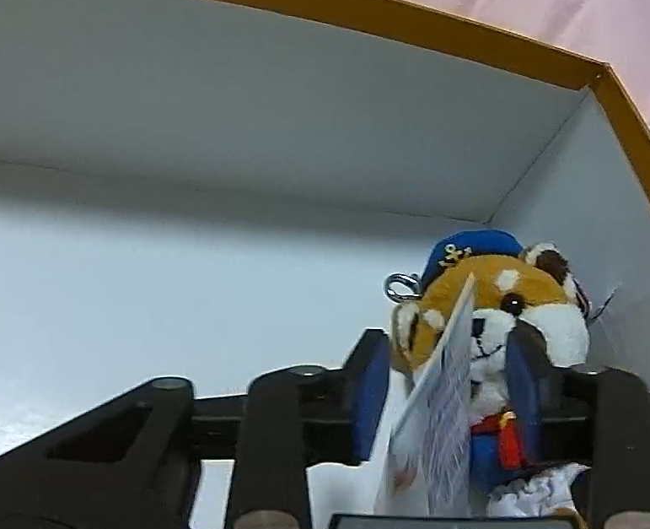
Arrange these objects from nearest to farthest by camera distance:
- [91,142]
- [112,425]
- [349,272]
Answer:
[112,425] < [91,142] < [349,272]

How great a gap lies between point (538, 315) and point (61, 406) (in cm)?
17.1

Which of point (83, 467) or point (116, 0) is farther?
point (116, 0)

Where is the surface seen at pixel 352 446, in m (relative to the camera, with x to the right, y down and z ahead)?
(0.004, 0.031, 0.106)

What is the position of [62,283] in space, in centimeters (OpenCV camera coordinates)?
(-10.2, 0.9, 22.9)

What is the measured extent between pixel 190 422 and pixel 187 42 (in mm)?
153

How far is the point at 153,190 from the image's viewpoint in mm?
266

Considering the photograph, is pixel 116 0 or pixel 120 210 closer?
pixel 116 0

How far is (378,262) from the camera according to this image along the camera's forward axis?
28.6 centimetres

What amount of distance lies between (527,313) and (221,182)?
0.462 ft

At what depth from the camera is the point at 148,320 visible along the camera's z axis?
235mm

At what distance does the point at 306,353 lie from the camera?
250 millimetres

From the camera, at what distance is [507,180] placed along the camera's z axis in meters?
0.293

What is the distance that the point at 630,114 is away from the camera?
0.741 feet

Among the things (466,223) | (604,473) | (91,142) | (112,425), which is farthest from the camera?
(466,223)

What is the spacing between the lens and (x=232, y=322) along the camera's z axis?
24.7cm

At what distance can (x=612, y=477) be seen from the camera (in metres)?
0.069

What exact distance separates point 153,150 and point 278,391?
0.572ft

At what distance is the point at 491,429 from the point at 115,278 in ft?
0.496

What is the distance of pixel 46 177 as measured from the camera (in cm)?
24.9

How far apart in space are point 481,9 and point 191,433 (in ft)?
1.052

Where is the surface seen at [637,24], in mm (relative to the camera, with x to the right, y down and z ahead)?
(203, -157, 355)

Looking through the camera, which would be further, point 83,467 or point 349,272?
point 349,272
